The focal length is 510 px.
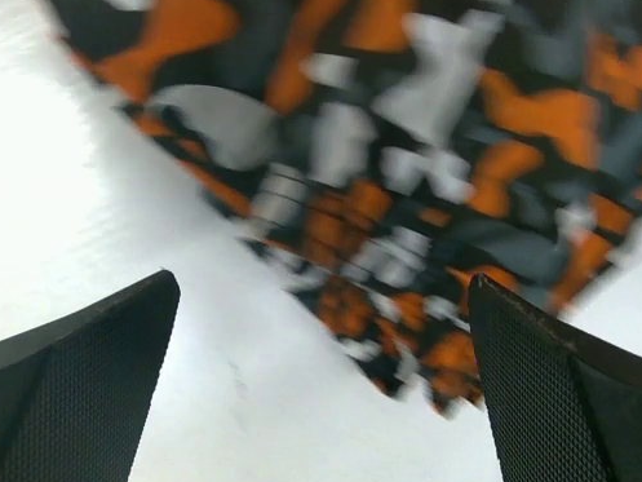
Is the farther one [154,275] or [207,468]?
[207,468]

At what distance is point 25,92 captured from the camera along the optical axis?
0.202 metres

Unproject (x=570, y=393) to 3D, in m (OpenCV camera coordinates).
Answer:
(0.040, 0.025, 0.082)

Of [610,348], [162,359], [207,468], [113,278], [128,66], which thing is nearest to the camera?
[610,348]

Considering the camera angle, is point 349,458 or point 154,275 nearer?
point 154,275

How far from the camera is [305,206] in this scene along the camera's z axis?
0.766 feet

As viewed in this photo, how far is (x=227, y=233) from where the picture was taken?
0.246m

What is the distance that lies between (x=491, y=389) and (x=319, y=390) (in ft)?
0.596

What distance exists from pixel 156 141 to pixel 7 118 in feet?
0.192

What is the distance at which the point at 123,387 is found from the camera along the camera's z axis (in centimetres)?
11.6

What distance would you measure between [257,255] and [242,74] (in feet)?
0.285

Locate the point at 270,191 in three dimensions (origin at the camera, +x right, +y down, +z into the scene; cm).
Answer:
(-2.2, -2.2, 22.7)

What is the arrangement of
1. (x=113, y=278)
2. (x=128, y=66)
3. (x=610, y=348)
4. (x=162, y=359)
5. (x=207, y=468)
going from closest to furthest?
(x=610, y=348), (x=162, y=359), (x=128, y=66), (x=113, y=278), (x=207, y=468)

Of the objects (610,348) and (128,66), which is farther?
(128,66)

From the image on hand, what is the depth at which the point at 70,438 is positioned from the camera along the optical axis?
0.095 m

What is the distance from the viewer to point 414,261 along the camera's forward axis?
259 mm

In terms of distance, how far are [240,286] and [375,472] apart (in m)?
0.163

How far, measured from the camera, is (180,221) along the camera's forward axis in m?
0.237

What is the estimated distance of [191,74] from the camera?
0.667ft

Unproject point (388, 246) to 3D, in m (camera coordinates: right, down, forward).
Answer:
(0.034, 0.002, 0.255)

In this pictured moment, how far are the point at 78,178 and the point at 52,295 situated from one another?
0.056 m

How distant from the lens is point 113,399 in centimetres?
11.1

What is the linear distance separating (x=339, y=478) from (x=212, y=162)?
21.7 cm
